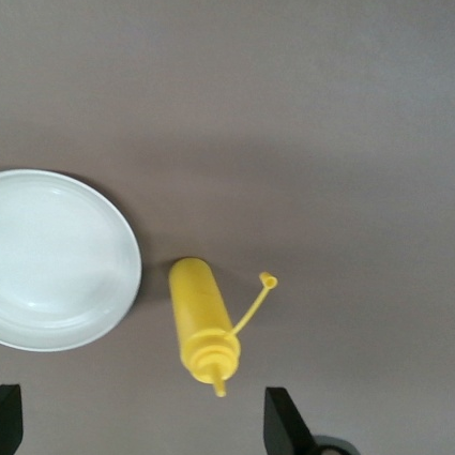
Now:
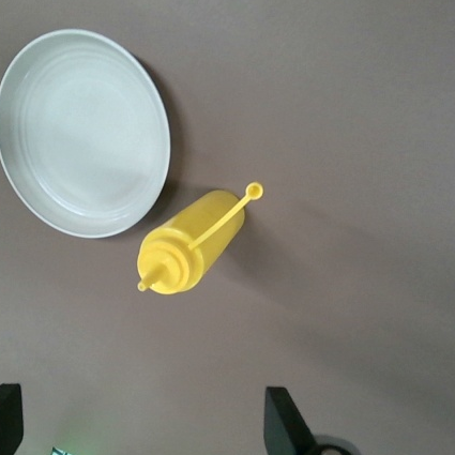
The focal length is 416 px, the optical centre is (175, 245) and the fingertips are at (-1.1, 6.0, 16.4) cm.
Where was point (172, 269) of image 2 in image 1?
[225, 362]
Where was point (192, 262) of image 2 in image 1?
[232, 348]
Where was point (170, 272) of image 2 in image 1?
[224, 365]
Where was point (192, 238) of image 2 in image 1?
[225, 330]
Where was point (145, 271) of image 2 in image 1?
[202, 373]
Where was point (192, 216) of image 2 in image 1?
[202, 305]
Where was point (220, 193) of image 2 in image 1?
[186, 262]
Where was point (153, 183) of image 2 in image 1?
[125, 275]
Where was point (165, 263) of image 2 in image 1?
[217, 361]
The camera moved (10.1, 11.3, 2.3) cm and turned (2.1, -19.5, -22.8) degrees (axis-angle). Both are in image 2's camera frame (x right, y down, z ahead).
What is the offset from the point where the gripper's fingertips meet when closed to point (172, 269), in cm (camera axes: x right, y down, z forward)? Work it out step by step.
Same point in image 1: (225, 362)
Lens distortion: small
Without the rotation = (225, 362) rotated by (-2.1, 19.5, 22.8) degrees = (318, 430)
Parallax in y = 430 − 269 = 161 px
Pixels from centre = 430 − 245 = 185 px
Depth = (focal length × move down − pixels from centre × move ahead) ÷ parallax = (416 × 11.3 − 185 × 2.3) ÷ 161 = (4700.8 − 425.5) ÷ 161 = 4275.3 ÷ 161 = 26.6 cm
Right of the camera = (x − centre x) × depth ÷ focal length = (172 − 175) × 26.6 ÷ 416 = -0.2 cm
Down from the camera = (y − centre y) × depth ÷ focal length = (269 − 245) × 26.6 ÷ 416 = 1.5 cm
From the fingertips = (right, down, depth) − fingertips = (-0.2, 1.5, 26.6) − (-1.1, 6.0, 16.4) = (0.9, -4.5, 10.2) cm
If I closed now, would that point be between the fingertips? no
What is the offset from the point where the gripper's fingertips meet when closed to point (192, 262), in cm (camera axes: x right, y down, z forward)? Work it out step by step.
Same point in image 1: (232, 348)
Lens distortion: small
Without the rotation = (232, 348) rotated by (-2.1, 19.5, 22.8) degrees = (332, 420)
Parallax in y = 420 − 262 = 158 px
Pixels from centre = 420 − 245 = 175 px
Depth = (focal length × move down − pixels from centre × move ahead) ÷ parallax = (416 × 11.3 − 175 × 2.3) ÷ 158 = (4700.8 − 402.5) ÷ 158 = 4298.3 ÷ 158 = 27.2 cm
Right of the camera = (x − centre x) × depth ÷ focal length = (192 − 175) × 27.2 ÷ 416 = 1.1 cm
Down from the camera = (y − centre y) × depth ÷ focal length = (262 − 245) × 27.2 ÷ 416 = 1.1 cm
From the fingertips = (right, down, depth) − fingertips = (1.1, 1.1, 27.2) − (-1.1, 6.0, 16.4) = (2.2, -4.9, 10.8) cm
If I closed now, would that point be between the fingertips? no
